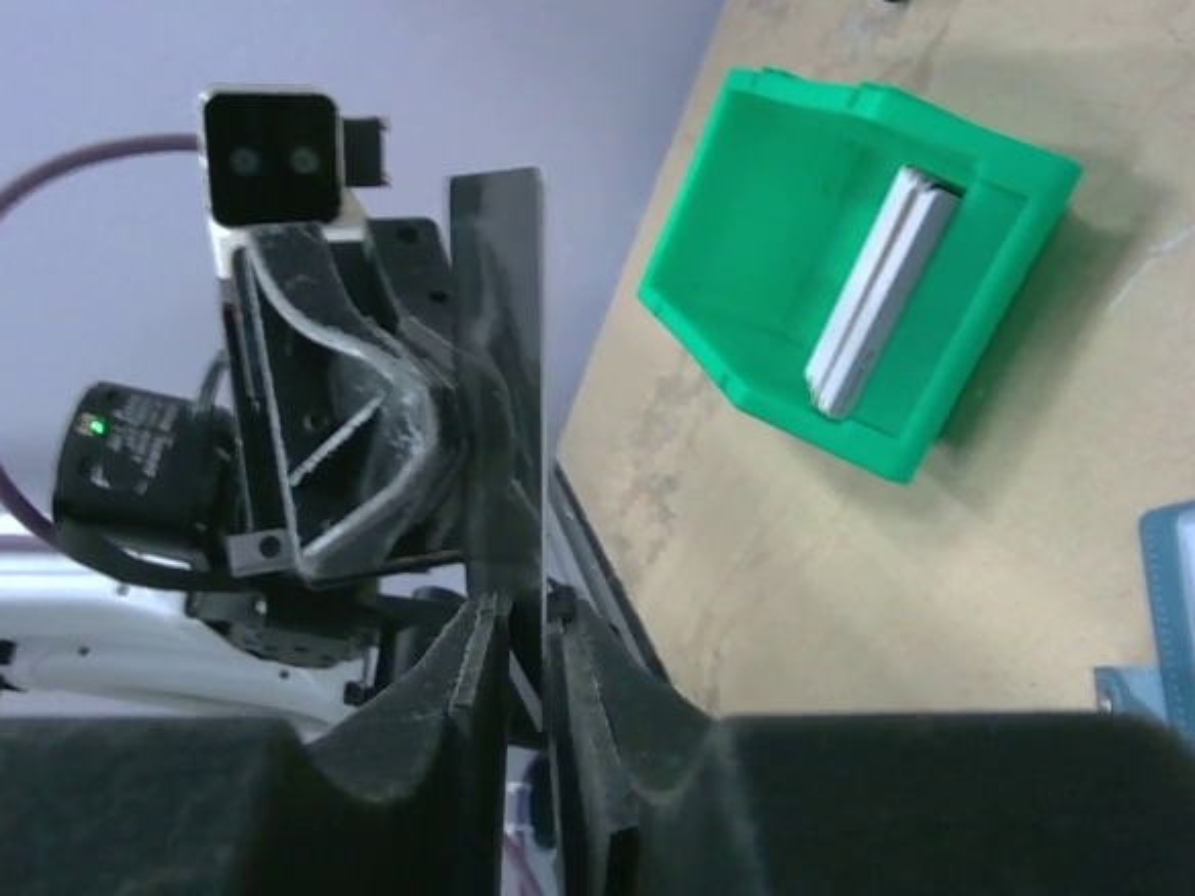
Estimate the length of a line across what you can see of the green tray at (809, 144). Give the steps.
True size ≈ 12.2 cm
Edges: (767, 421), (916, 98)
Size in the image = √((916 − 767)² + (421 − 98)²) = 356 px
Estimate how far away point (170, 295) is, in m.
0.714
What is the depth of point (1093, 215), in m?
0.302
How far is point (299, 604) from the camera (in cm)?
35.3
